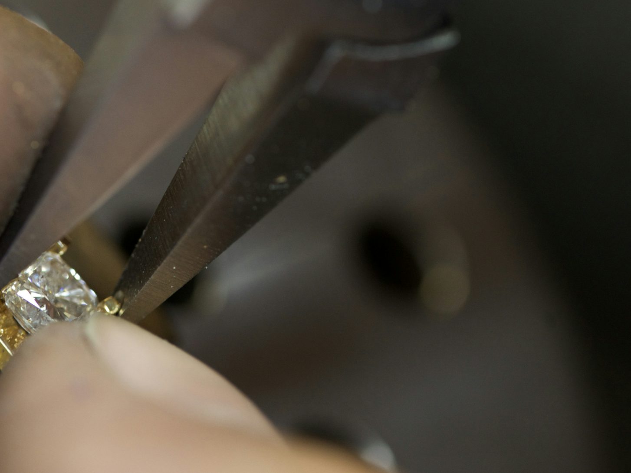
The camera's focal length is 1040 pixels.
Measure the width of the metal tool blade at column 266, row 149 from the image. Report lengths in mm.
6mm
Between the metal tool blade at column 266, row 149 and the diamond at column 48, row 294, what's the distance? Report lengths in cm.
2.2cm
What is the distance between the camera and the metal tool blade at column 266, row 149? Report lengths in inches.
2.0in
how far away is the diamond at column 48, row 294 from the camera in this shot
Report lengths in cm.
6.6cm
